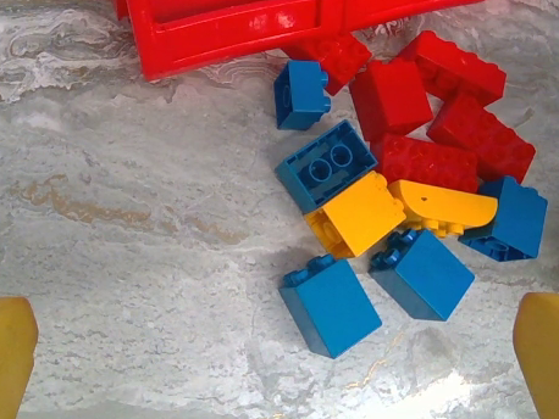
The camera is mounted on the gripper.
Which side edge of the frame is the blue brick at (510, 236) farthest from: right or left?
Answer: left
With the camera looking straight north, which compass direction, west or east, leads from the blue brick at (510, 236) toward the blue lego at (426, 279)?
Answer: west
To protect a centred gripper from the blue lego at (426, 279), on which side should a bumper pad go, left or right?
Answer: right
